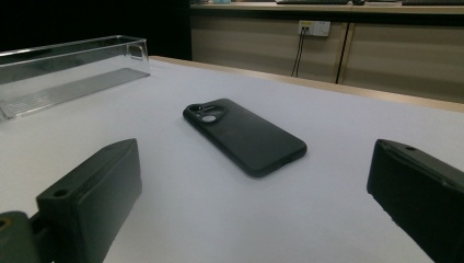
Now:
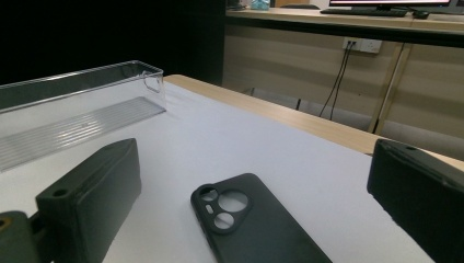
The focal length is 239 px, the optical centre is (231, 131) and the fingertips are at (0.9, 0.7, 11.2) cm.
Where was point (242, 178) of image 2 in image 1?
[220, 101]
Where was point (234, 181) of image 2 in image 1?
[215, 102]
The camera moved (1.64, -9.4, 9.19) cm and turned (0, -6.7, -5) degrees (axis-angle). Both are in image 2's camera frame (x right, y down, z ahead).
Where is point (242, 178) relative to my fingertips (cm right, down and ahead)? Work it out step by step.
In image 1: (220, 101)
Lens distortion: small
With the camera's turn undone = (220, 101) rotated by (0, 6.7, 5) degrees = (251, 101)
Disparity in y = 101 - 178 = -77 px
Pixels from centre = 101 - 131 = -30 px
Depth = (focal length * move down - pixels from centre * move ahead) / disparity = (239 * (-9.4) - (-30) * 9.19) / (-77) = (-2246.6 - (-275.7)) / (-77) = -1970.9 / (-77) = 25.6 cm
Right of the camera = (x - centre x) * depth / focal length = (242 - 231) * 25.6 / 239 = 1.2 cm
Down from the camera = (y - centre y) * depth / focal length = (178 - 131) * 25.6 / 239 = 5.0 cm
From the fingertips = (right, down, depth) - fingertips = (1.2, 5.0, 25.6) - (0.9, 0.7, 11.2) = (0.3, 4.3, 14.4) cm
Between the fingers? no
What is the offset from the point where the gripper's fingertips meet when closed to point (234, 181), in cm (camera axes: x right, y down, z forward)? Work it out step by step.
In image 1: (215, 102)
Lens distortion: small
With the camera's turn undone = (215, 102) rotated by (0, 6.7, 5) degrees = (246, 102)
Disparity in y = 102 - 181 = -79 px
Pixels from centre = 102 - 131 = -29 px
Depth = (focal length * move down - pixels from centre * move ahead) / disparity = (239 * (-9.4) - (-29) * 9.19) / (-79) = (-2246.6 - (-266.51)) / (-79) = -1980.09 / (-79) = 25.1 cm
Right of the camera = (x - centre x) * depth / focal length = (234 - 231) * 25.1 / 239 = 0.3 cm
Down from the camera = (y - centre y) * depth / focal length = (181 - 131) * 25.1 / 239 = 5.3 cm
From the fingertips = (right, down, depth) - fingertips = (0.3, 5.3, 25.1) - (0.9, 0.7, 11.2) = (-0.6, 4.6, 13.9) cm
Between the fingers? no
